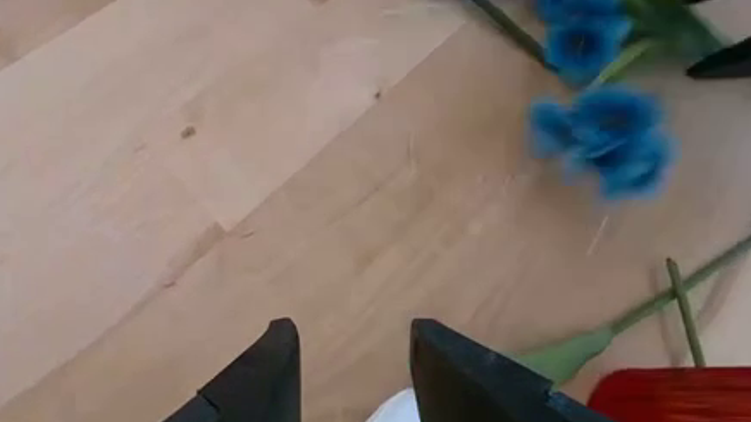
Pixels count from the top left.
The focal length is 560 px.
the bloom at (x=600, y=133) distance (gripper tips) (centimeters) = 21.3
